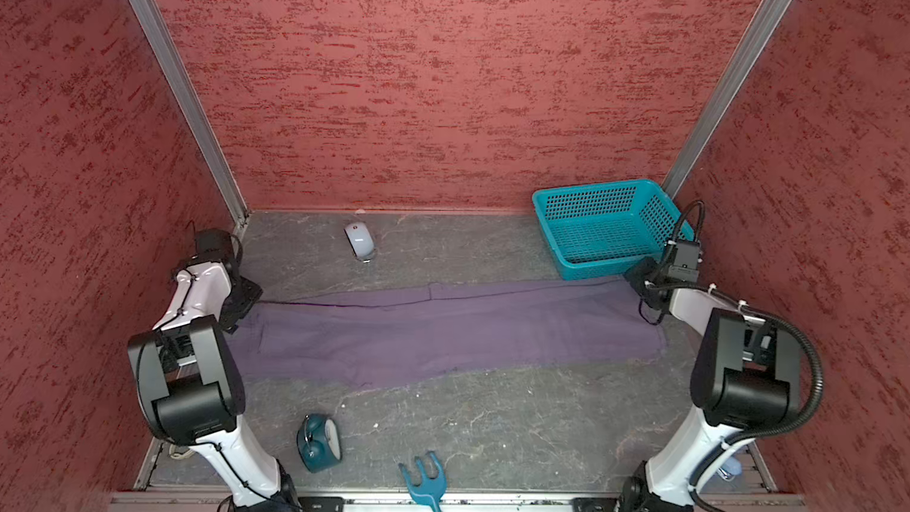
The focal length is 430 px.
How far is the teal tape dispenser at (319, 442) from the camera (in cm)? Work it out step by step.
Opposite edges: (319, 413), (319, 471)
True span ≈ 9.9 cm
Apparent span = 471 - 413 = 58 px
Distance from the camera = focal length * true span / apparent span = 430 * 9.9 / 58 = 73.4 cm
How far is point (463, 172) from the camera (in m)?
1.16
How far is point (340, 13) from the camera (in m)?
0.85
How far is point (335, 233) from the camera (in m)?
1.18
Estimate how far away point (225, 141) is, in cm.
108.9
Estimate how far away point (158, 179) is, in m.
0.90
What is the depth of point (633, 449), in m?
0.84
